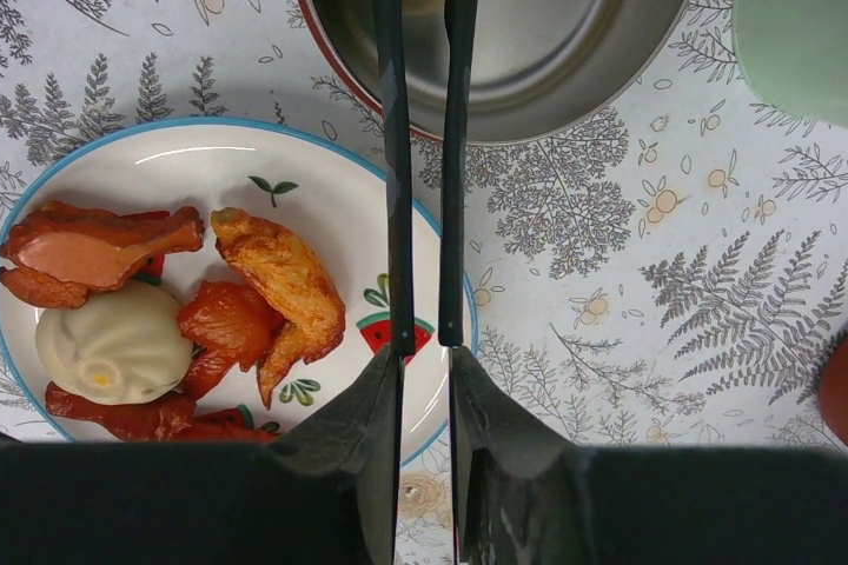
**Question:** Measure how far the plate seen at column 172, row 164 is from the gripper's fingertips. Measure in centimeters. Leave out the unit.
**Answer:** 12.4

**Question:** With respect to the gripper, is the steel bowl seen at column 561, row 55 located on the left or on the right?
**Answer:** right

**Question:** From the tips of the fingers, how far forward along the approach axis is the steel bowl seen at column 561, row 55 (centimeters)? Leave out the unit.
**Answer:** 11.1

